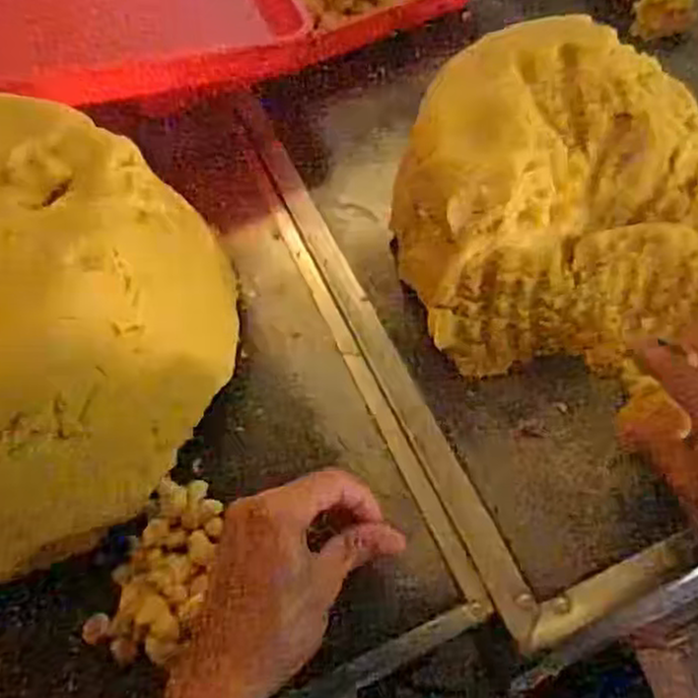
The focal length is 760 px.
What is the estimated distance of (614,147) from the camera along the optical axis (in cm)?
55.1

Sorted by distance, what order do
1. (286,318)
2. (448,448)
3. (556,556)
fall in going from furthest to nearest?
(286,318)
(448,448)
(556,556)

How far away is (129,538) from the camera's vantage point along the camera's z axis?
0.491 m

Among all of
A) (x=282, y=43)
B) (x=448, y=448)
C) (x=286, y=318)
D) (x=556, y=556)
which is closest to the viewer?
(x=556, y=556)

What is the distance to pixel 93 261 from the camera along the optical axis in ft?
1.524

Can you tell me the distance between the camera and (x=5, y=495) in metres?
0.438

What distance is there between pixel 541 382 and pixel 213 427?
0.772 ft

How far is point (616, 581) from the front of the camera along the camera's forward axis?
451mm

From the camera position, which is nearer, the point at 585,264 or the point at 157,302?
the point at 157,302

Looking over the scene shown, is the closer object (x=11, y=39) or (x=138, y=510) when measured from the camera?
(x=138, y=510)

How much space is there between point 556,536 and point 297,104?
1.639 feet

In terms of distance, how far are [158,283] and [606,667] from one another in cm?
35.3

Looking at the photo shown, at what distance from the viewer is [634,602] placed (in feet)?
1.461

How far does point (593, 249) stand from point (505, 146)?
104 millimetres

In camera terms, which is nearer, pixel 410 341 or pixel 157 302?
pixel 157 302

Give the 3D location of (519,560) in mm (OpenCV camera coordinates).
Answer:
(105, 129, 468)

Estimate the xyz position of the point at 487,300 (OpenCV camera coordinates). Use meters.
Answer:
(0.100, -0.035, 0.536)

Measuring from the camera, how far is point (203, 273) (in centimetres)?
52.8

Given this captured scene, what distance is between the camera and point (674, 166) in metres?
0.552

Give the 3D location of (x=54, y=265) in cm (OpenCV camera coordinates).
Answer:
(-17.6, -5.1, 46.2)

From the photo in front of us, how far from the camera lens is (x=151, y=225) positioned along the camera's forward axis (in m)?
0.500

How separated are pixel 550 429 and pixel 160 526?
26.5cm

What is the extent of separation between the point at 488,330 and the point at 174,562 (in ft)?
0.855
